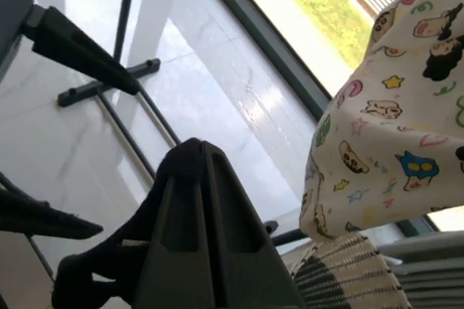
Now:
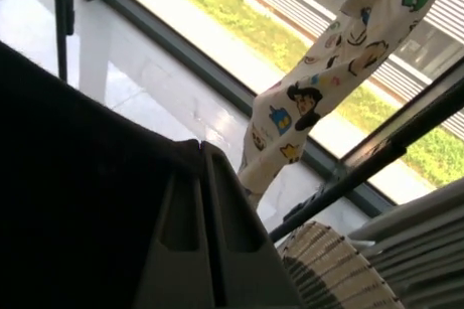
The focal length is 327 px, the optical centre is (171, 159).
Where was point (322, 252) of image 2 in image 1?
[350, 260]
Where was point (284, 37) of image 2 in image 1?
[356, 24]
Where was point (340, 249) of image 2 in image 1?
[371, 262]
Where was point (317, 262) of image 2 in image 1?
[341, 268]
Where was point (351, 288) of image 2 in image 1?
[371, 303]
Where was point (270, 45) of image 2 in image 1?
[339, 30]
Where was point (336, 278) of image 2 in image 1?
[357, 289]
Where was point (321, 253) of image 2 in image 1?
[348, 260]
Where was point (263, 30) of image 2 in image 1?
[335, 12]
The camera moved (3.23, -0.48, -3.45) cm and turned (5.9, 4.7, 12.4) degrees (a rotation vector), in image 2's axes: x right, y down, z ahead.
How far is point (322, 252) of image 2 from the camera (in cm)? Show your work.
Match in image 1: (350, 260)
Lens distortion: small
With the camera's turn undone = (350, 260) rotated by (-5.9, -4.7, -12.4) degrees = (342, 254)
Disparity in x = 342 - 322 = 20 px
Pixels from centre = 342 - 171 = 171 px
Depth = (focal length × move right - pixels from centre × move ahead) / disparity = (327 × 3.23 - 171 × (-3.45)) / 20 = (1056.21 - (-589.95)) / 20 = 1646.16 / 20 = 82.3 cm
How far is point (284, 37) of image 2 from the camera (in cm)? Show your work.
Match in image 1: (356, 24)
Lens distortion: small
With the camera's turn undone = (356, 24) rotated by (-5.9, -4.7, -12.4) degrees = (289, 35)
Disparity in x = 289 - 284 = 5 px, too small to triangulate
Estimated depth ≈ 177.1 cm
